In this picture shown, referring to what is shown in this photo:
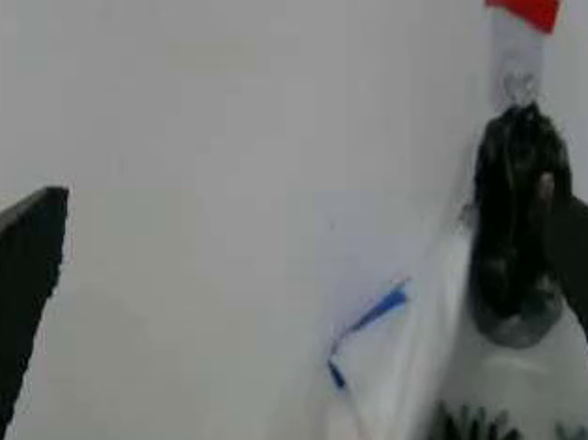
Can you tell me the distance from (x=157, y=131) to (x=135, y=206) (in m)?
0.039

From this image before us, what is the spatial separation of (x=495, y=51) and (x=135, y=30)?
0.251m

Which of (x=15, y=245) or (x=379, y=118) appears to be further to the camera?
(x=379, y=118)

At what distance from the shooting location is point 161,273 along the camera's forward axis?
0.388m

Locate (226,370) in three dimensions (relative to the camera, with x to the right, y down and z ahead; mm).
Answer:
(-45, 75, 402)

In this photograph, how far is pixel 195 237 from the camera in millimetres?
392

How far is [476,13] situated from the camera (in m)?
0.434

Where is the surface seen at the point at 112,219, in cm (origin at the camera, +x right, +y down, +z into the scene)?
(-11.5, 0.0, 37.9)

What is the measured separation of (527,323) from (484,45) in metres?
0.149

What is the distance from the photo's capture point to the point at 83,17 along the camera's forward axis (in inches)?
14.46

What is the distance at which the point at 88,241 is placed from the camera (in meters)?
0.376

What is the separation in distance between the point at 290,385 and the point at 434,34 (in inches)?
8.16

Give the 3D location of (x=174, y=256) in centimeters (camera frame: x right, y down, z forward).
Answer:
(-7.7, 1.8, 39.0)

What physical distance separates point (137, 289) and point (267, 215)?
0.305ft

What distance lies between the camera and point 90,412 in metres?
0.382

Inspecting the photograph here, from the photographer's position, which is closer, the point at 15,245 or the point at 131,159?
the point at 15,245

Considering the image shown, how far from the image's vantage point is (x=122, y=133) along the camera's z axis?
0.377 meters

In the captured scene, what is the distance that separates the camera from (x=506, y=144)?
16.45 inches

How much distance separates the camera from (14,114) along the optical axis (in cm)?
36.0

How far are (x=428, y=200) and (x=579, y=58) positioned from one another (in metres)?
0.142

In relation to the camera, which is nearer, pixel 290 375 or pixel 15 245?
pixel 15 245
